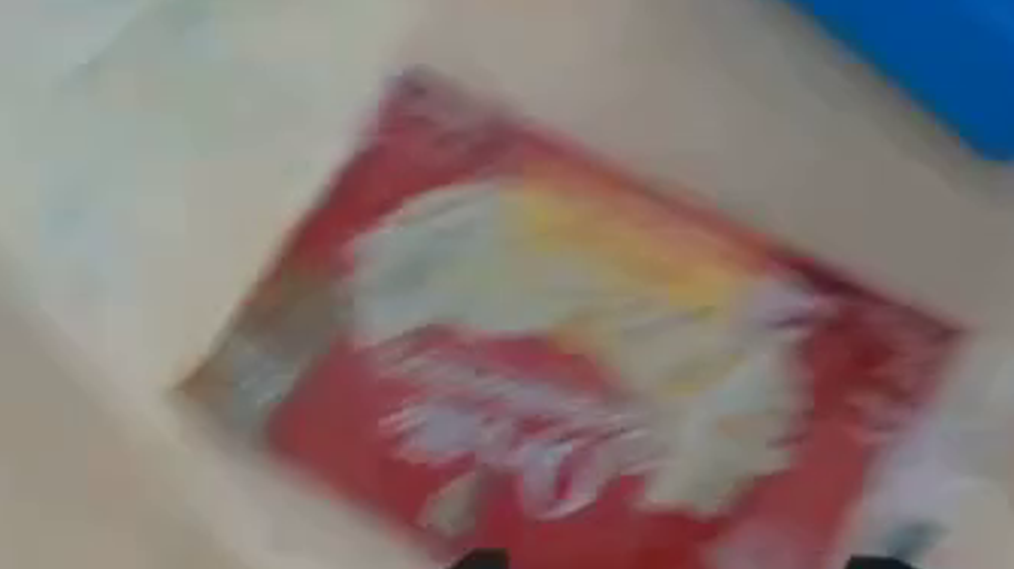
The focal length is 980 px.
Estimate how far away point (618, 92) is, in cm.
26.0
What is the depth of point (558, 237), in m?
0.224
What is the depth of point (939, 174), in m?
0.243
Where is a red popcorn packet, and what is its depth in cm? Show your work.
Position in the image: (561, 370)
Edge pixels: (313, 212), (864, 541)
Size in pixels = sqrt((864 - 313)^2 + (541 - 212)^2) = 642 px
Physical size ≈ 14.8 cm
Depth = focal length * physical size / size in pixels = 980 * 14.8 / 642 = 22.6 cm
